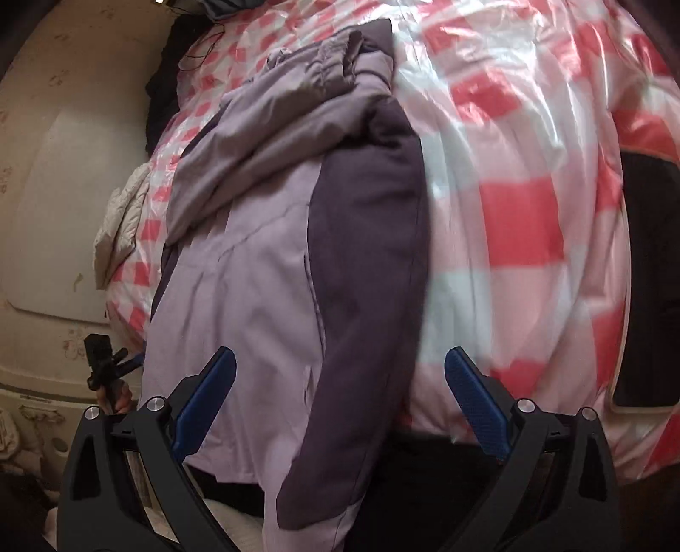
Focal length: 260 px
[INFO] the point at (212, 206)/the point at (274, 99) closer to camera: the point at (274, 99)
[INFO] the point at (235, 266) camera range: 28.2 centimetres
[INFO] far object the point at (233, 80) vs the point at (453, 331): the point at (233, 80)
